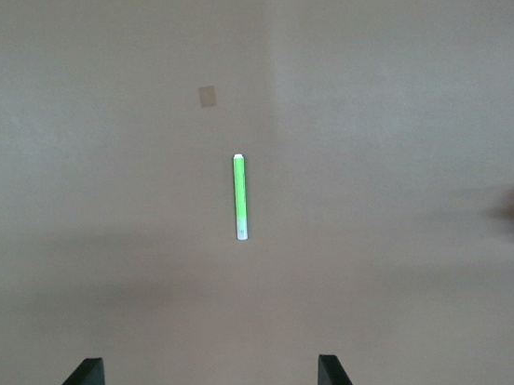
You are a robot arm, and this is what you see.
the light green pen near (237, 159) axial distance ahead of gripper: 16 inches.
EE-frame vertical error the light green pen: Up 5 inches.
